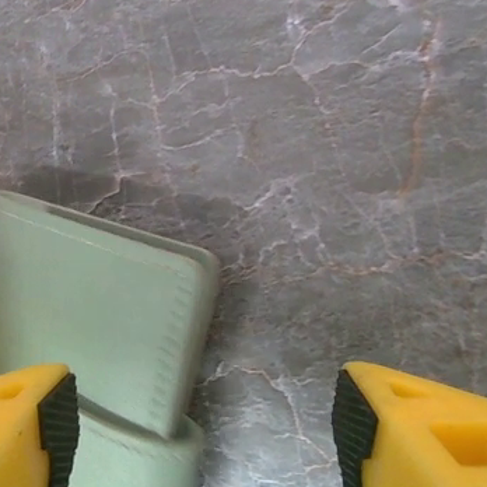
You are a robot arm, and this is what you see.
camera to the card holder seen at column 86, row 298 distance pls
=> About 13.3 cm.
Hey, is the hand aimed at the card holder seen at column 86, row 298 to within about 1 cm? Answer yes or no.
=> no
